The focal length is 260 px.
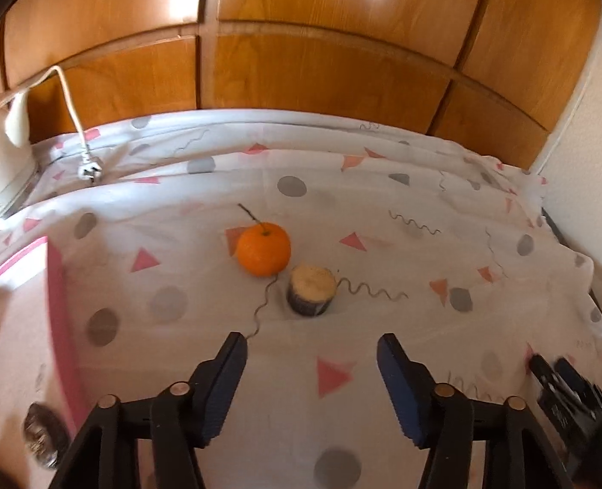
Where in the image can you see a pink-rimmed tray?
(61, 312)

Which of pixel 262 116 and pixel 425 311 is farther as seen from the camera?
pixel 262 116

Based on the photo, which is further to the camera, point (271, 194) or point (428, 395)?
point (271, 194)

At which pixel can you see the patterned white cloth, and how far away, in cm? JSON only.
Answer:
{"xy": [356, 192], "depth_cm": 28.0}

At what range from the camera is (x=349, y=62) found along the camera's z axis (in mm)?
303

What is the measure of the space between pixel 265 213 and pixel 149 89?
267mm

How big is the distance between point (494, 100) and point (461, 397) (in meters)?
0.534

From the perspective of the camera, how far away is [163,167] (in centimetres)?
23.3

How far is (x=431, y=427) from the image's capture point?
0.181ft

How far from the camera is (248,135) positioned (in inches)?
12.16

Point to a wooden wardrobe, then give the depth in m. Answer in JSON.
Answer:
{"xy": [313, 64], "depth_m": 0.302}

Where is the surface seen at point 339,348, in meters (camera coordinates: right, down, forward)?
(0.026, 0.071, 0.168)

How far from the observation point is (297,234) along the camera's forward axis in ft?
0.755

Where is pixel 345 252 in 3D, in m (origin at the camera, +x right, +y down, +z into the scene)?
(0.039, 0.007, 0.226)

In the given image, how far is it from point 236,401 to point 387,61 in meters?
0.432

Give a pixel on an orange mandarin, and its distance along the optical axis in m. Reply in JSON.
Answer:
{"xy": [264, 249], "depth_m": 0.181}

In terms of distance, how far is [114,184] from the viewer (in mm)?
211

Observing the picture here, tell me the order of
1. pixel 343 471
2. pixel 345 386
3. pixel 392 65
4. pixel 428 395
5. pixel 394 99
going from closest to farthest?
1. pixel 428 395
2. pixel 343 471
3. pixel 345 386
4. pixel 392 65
5. pixel 394 99

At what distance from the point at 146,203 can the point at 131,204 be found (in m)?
0.016

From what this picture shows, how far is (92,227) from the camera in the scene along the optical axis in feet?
0.634

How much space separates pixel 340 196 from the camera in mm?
272
